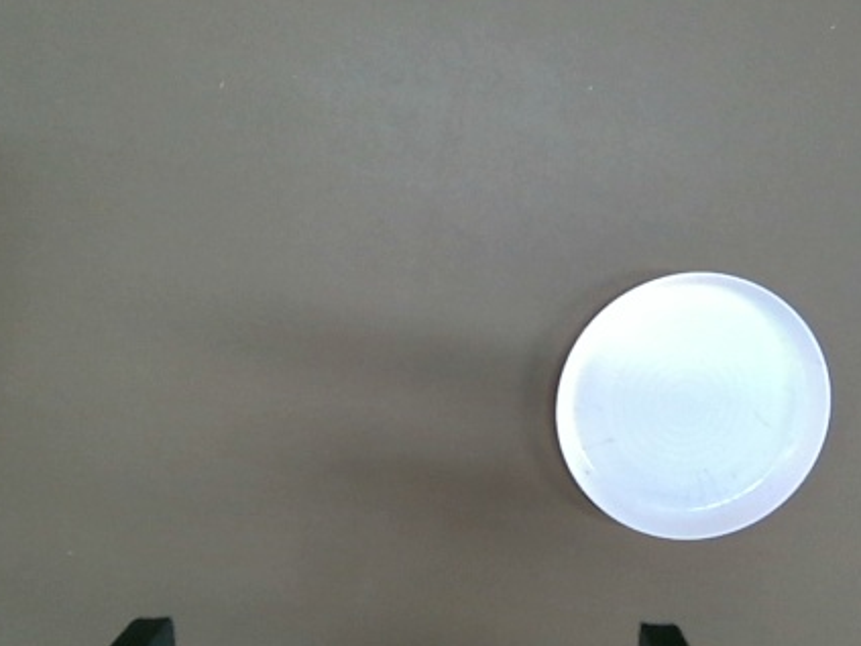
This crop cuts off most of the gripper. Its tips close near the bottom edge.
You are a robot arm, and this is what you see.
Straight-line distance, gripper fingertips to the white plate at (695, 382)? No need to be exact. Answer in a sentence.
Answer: From the end effector fingertips to the white plate at (695, 382) it is 42 cm.
